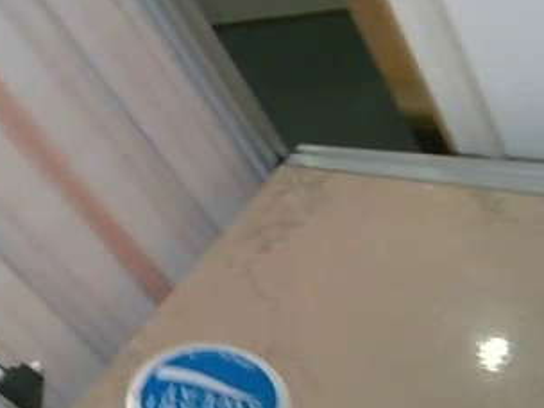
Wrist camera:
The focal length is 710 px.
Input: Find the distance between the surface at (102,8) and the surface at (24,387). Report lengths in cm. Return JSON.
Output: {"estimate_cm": 72.1}
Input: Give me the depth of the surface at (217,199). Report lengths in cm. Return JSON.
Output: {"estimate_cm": 98.9}
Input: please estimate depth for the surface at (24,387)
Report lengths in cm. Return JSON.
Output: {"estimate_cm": 19.3}
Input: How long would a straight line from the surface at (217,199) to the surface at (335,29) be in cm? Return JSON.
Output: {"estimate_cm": 227.0}
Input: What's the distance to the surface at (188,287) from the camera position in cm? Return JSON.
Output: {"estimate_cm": 87.1}
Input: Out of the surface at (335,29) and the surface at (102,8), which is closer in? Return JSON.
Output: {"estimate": "surface at (102,8)"}
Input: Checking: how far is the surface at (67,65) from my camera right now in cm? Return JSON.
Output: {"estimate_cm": 81.9}
